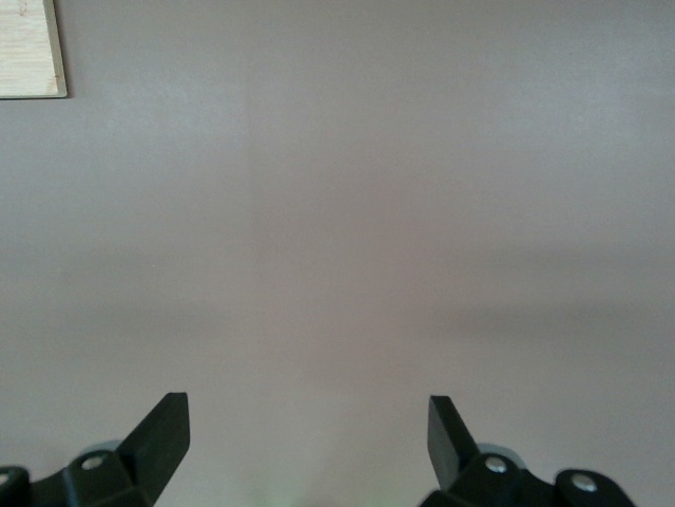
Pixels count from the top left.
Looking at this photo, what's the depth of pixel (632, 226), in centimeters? It's roughly 50.7 cm from the lens.
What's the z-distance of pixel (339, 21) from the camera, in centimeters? 47.5 cm.
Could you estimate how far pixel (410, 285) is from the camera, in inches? It's roughly 21.4 in from the lens.
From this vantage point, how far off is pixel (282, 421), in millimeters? Pixel (282, 421) sits about 603 mm away.
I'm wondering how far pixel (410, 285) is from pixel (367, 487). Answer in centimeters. About 32.8 cm apart.
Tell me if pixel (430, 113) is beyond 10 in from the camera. yep
